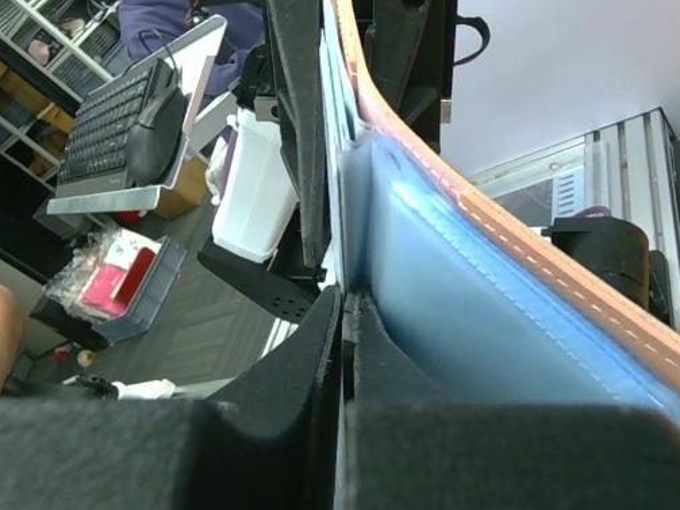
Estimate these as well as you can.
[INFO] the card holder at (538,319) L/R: Right
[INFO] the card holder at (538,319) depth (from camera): 9.5 cm
